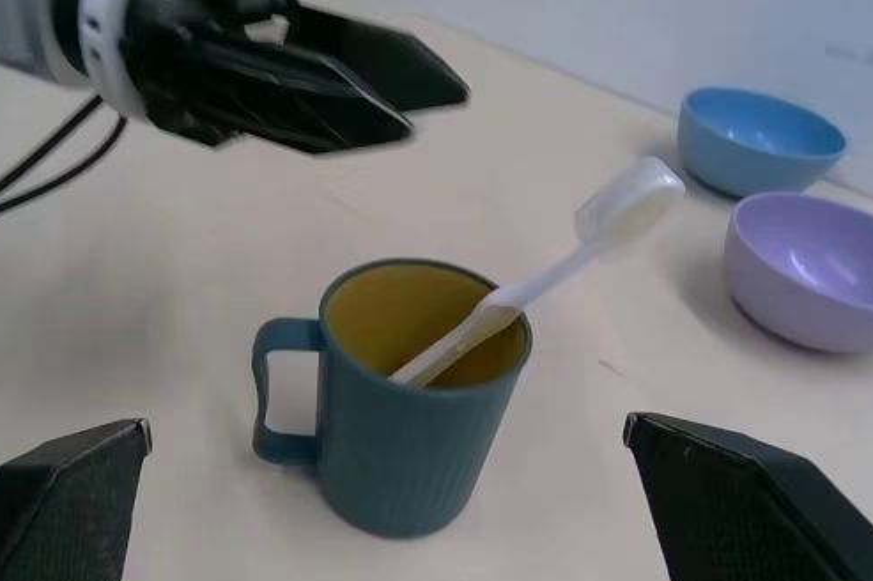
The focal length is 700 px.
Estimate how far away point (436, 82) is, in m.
0.243
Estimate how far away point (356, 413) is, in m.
0.245
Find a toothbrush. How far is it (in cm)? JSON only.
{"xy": [641, 195], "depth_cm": 22.4}
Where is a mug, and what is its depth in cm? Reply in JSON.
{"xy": [397, 452], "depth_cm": 24.9}
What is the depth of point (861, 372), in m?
0.400
